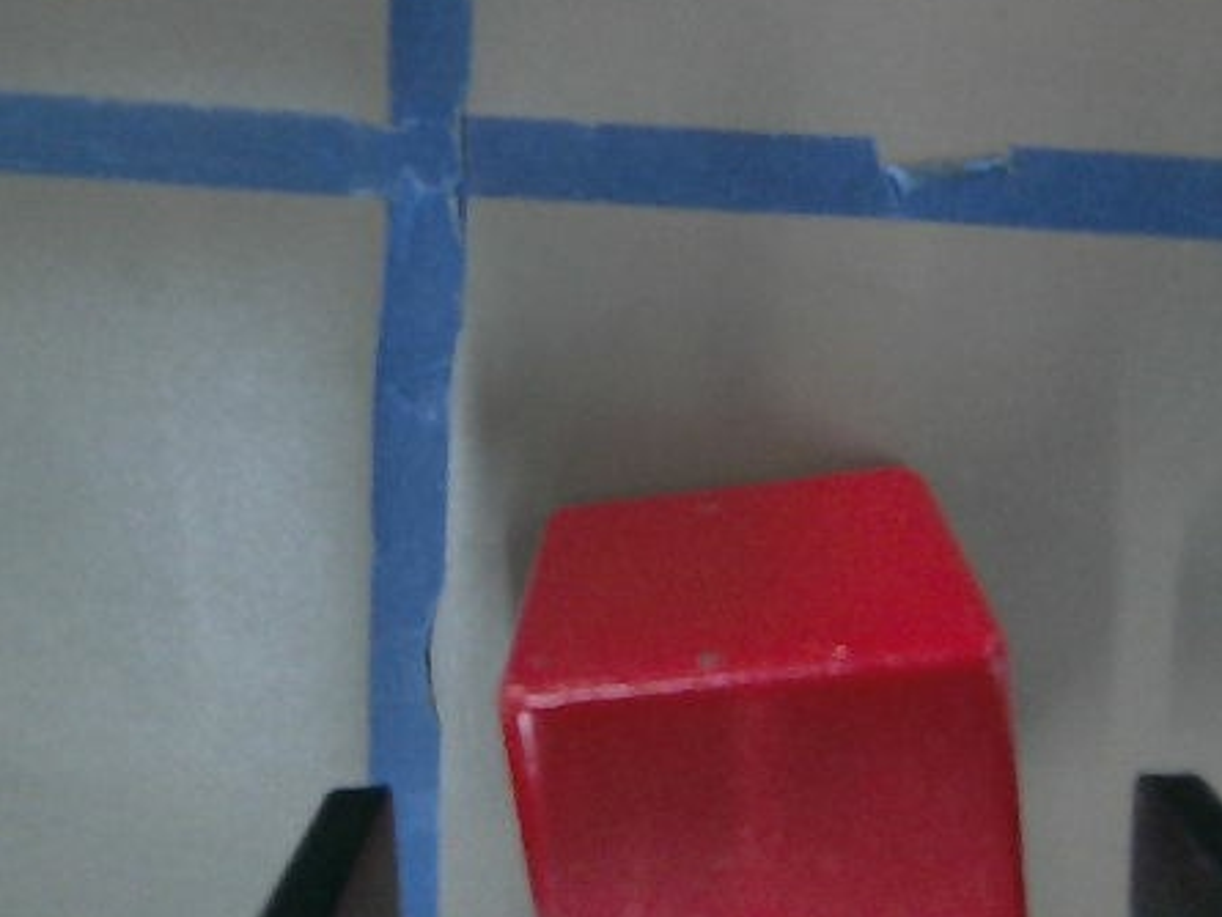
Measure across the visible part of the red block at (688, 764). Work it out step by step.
True size: about 4.7 cm
Edges: (513, 781), (1008, 735)
Size in pixels = sqrt((1008 - 513)^2 + (781 - 735)^2) = 497 px
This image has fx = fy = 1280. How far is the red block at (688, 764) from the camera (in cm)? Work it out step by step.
Depth = focal length * true size / size in pixels = 1280 * 4.7 / 497 = 12.1 cm
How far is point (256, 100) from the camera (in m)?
0.155
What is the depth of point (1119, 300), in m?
0.159
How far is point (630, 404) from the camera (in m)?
0.164
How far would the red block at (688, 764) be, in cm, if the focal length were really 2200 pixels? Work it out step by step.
Depth = focal length * true size / size in pixels = 2200 * 4.7 / 497 = 20.8 cm
